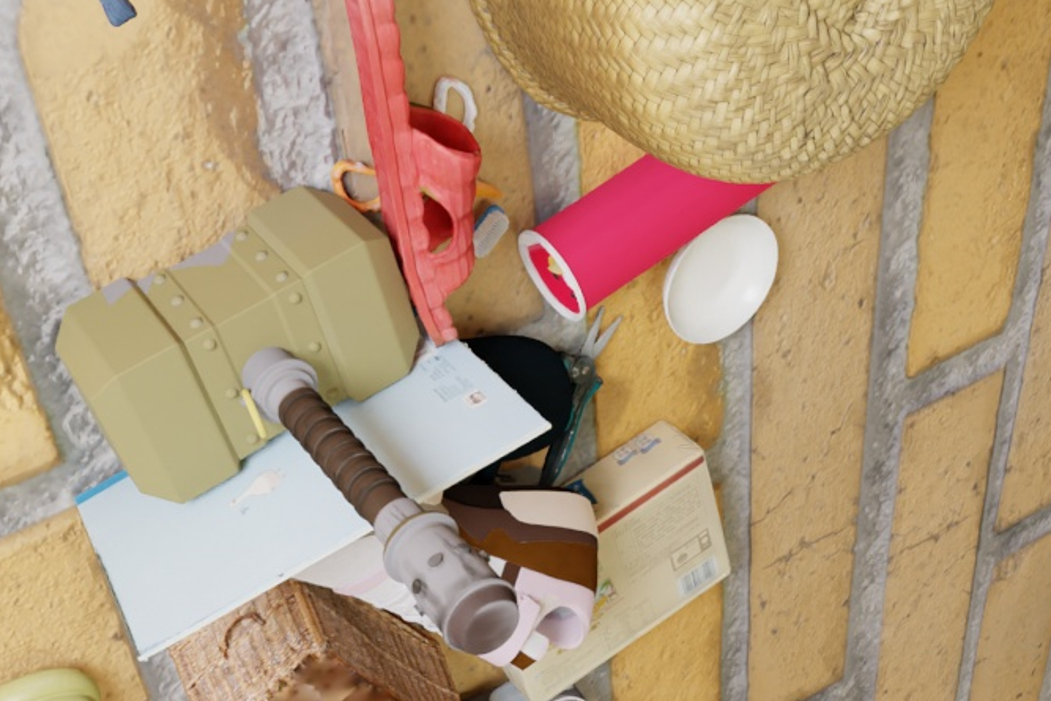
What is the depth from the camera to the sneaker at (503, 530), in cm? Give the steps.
Edges: (299, 576), (598, 567)
Real span across the view ≈ 19.7 cm
Apparent span = √((598 - 299)² + (576 - 567)²) = 299 px
Focal length ≈ 1450 px
Distance = focal length · real span / apparent span = 1450 · 19.7 / 299 = 95.5 cm
